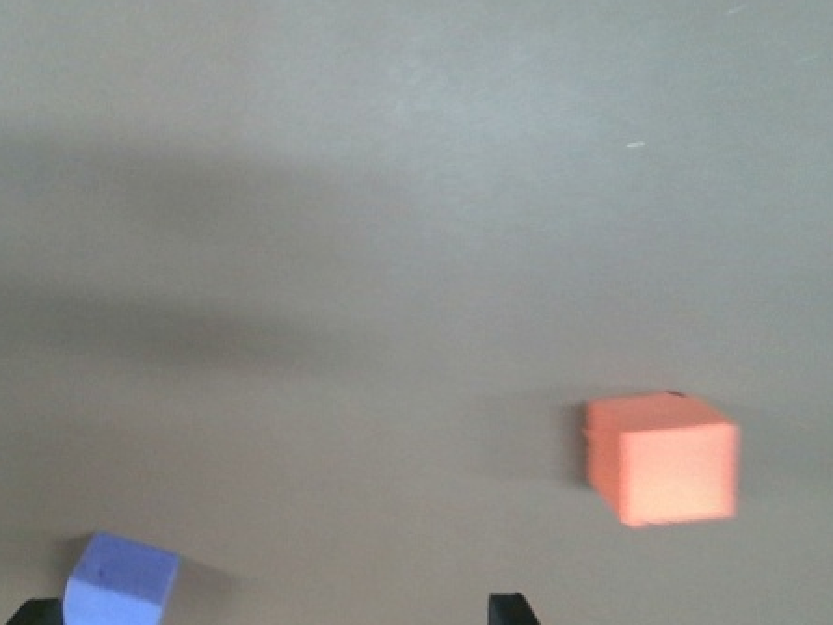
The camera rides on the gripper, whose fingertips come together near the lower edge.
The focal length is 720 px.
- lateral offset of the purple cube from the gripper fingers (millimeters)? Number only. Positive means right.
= -115
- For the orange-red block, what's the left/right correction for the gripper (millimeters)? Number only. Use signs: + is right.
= +204
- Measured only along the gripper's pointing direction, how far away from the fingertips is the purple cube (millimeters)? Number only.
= 266
